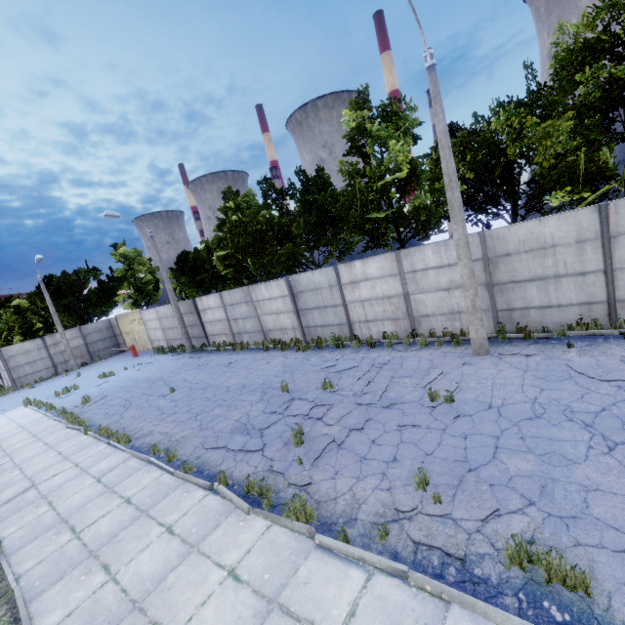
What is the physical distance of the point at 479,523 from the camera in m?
4.56

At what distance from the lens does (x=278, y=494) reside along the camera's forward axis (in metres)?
6.21

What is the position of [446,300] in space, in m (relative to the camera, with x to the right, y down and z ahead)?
(5.13, -0.47, 11.94)

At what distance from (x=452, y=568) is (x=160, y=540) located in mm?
5069

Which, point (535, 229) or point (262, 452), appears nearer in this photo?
point (262, 452)

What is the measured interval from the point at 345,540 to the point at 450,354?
24.8 ft

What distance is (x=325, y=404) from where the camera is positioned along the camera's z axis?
30.6 ft

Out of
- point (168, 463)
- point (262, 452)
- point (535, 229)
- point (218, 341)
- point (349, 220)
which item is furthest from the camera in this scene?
point (218, 341)

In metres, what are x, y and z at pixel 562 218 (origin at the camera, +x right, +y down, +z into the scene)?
(7.36, -2.77, 9.18)

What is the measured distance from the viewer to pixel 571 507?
14.6 ft

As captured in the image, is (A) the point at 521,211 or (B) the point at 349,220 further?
(A) the point at 521,211

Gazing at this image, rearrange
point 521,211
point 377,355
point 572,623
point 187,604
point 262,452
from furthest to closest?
point 521,211 → point 377,355 → point 262,452 → point 187,604 → point 572,623

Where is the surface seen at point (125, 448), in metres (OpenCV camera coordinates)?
(-5.81, 4.23, 9.71)

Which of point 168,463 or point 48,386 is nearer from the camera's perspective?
point 168,463

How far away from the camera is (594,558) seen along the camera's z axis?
12.4ft

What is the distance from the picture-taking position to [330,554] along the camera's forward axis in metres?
4.69

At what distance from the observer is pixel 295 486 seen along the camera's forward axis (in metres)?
6.31

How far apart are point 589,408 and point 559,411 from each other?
1.73 feet

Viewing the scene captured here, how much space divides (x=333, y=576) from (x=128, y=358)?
1117 inches

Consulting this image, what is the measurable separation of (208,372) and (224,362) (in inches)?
51.1

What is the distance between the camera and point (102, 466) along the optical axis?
30.3 feet

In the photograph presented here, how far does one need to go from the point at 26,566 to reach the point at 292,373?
340 inches

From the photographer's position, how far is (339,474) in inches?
249
